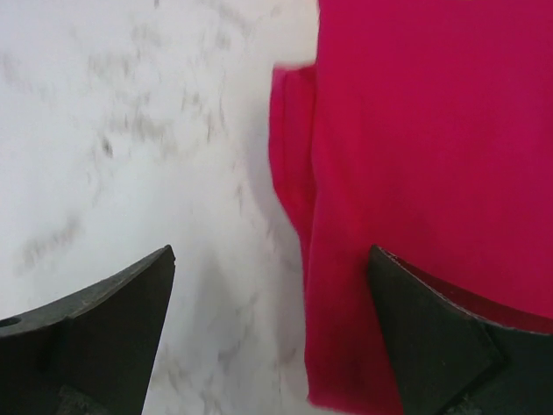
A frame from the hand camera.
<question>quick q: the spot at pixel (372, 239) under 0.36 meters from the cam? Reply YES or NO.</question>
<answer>YES.</answer>
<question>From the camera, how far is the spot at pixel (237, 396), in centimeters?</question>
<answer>Close to 16.2 centimeters.</answer>
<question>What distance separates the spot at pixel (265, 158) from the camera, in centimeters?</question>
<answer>23.7 centimeters, roughly.</answer>
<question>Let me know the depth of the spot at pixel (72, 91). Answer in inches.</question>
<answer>The depth is 9.6 inches.</answer>
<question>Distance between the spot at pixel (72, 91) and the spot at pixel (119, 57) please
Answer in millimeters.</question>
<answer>Best guess: 48 millimeters.</answer>
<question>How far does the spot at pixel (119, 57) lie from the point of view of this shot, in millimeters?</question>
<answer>Estimated at 267 millimeters.</answer>
